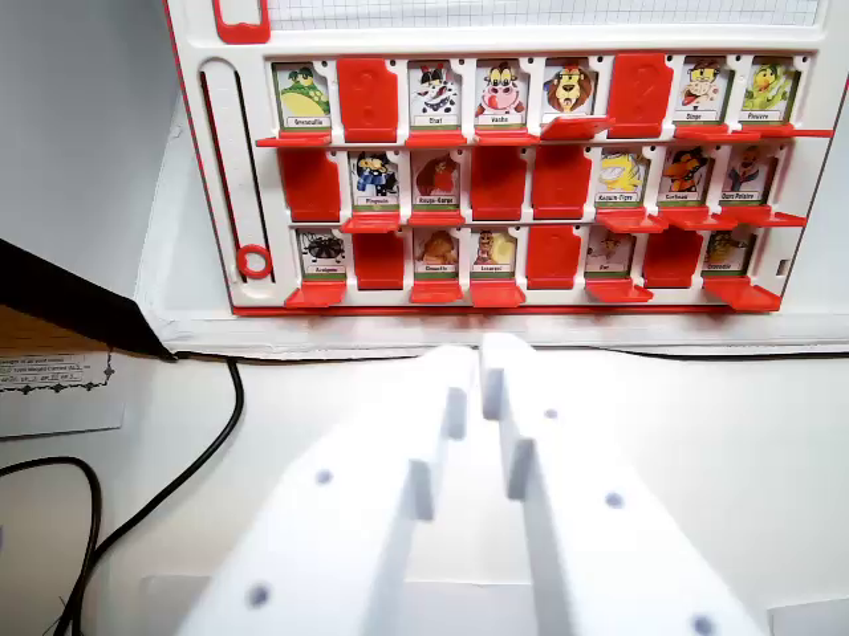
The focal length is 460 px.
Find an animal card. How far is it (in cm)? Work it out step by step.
Position in the image: (301, 93)
Edges: (276, 97), (328, 94)
Size in pixels = √((328 − 276)² + (97 − 94)²) = 52 px
Real size ≈ 2.5 cm
Depth = focal length × real size ÷ size in pixels = 460 × 2.5 ÷ 52 = 22.1 cm
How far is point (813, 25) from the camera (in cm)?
20.3
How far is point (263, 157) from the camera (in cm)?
23.1
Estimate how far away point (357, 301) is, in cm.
26.5
